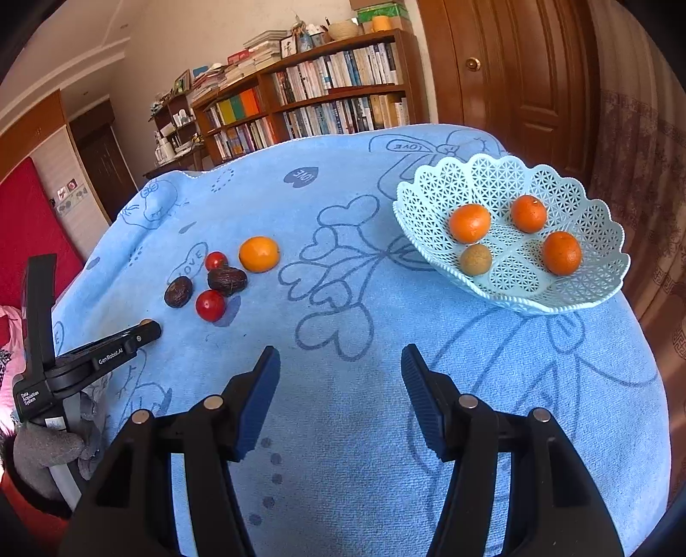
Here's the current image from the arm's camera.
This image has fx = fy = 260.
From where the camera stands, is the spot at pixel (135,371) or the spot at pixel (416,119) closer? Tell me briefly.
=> The closer one is the spot at pixel (135,371).
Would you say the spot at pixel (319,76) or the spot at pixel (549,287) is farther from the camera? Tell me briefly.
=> That would be the spot at pixel (319,76).
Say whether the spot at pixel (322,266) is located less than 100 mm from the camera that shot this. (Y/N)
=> N
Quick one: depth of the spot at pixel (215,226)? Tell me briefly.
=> 355 mm.
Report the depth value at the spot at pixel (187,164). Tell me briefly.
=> About 1660 mm.
